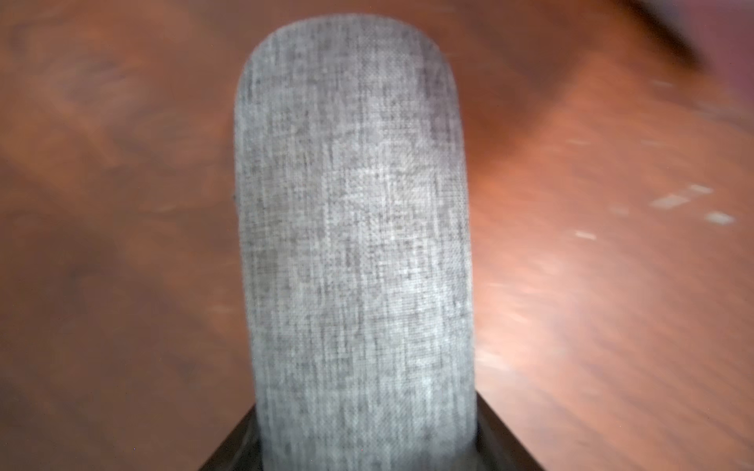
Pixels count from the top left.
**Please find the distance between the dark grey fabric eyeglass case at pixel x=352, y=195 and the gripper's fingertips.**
6.9 centimetres

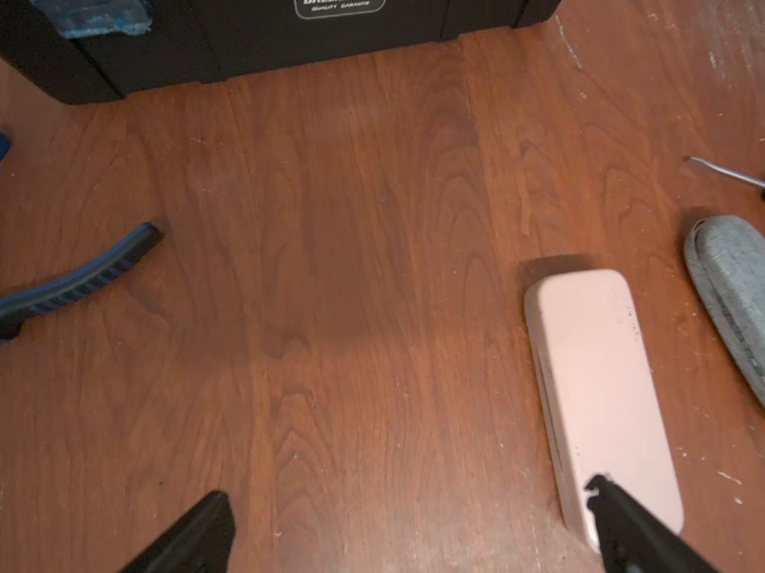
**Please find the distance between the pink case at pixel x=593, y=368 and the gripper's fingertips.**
18.8 centimetres

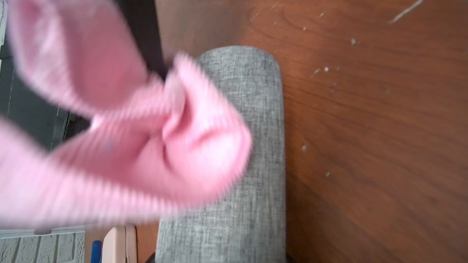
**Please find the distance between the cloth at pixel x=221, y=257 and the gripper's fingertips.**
2.2 centimetres

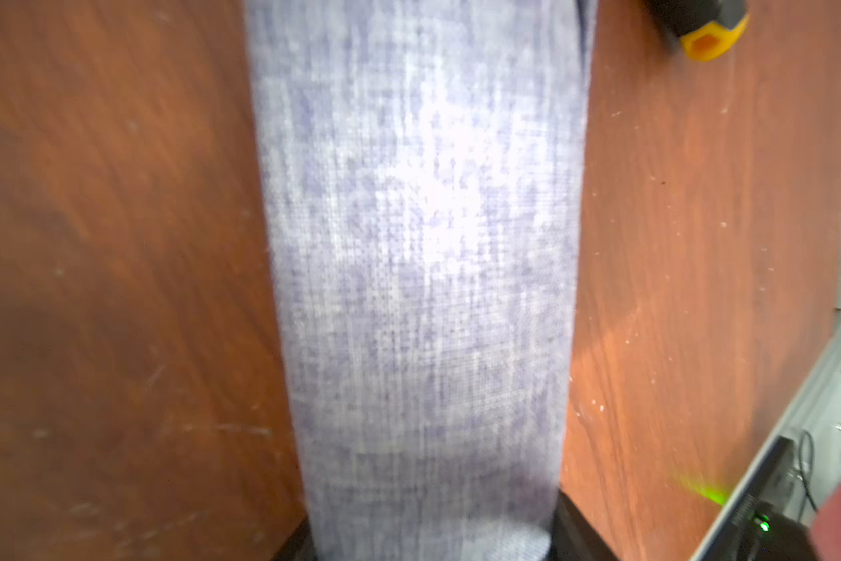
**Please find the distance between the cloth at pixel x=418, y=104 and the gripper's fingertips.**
9.1 centimetres

